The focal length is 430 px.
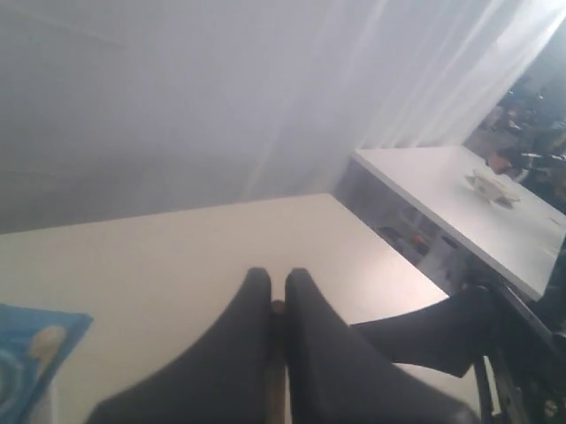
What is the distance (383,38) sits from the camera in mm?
1221

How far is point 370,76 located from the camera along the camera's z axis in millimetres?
1299

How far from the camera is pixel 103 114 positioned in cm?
81.1

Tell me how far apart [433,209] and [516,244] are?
1.098 feet

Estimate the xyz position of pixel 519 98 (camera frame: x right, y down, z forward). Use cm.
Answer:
(138.4, -54.7, 256.0)

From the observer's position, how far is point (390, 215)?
1.610 metres

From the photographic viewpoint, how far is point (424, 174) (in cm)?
164.8

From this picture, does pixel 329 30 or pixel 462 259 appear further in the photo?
pixel 462 259

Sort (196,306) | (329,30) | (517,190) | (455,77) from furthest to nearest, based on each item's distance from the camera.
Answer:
(517,190), (455,77), (329,30), (196,306)

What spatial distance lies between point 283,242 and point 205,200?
1.414ft

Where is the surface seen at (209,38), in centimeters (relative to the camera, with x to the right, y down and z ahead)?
(-14.2, -30.3, 86.0)

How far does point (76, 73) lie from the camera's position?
0.734 m

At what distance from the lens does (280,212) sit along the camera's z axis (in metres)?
0.913

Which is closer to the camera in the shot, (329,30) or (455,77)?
(329,30)

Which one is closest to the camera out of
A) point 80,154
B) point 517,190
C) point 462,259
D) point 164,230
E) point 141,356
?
point 141,356

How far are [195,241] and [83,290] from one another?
0.204m

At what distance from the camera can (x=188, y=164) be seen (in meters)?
1.051

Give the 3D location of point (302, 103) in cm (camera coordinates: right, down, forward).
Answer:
(5.5, -24.0, 117.4)

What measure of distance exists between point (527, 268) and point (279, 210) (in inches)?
33.86

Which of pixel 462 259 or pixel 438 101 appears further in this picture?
pixel 438 101

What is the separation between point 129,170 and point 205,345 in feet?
3.028

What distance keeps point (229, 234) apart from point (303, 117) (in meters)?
0.562

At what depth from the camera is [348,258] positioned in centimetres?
88.2
